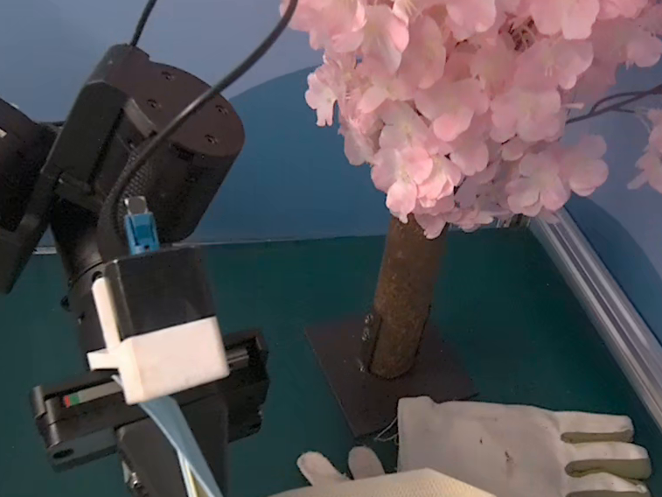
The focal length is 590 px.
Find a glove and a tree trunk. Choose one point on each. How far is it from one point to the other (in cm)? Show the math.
Glove: at (557, 465), depth ≈ 58.3 cm
Tree trunk: at (411, 261), depth ≈ 52.2 cm
Gap in the image plane ≈ 23.4 cm
Depth gap = 58.3 − 52.2 = 6.1 cm
Distance = √(gap in the image plane² + depth gap²) = √(23.4² + 6.1²) = 24.2 cm
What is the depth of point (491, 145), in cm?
37.3
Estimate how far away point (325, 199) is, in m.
0.771
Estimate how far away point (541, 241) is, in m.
0.857
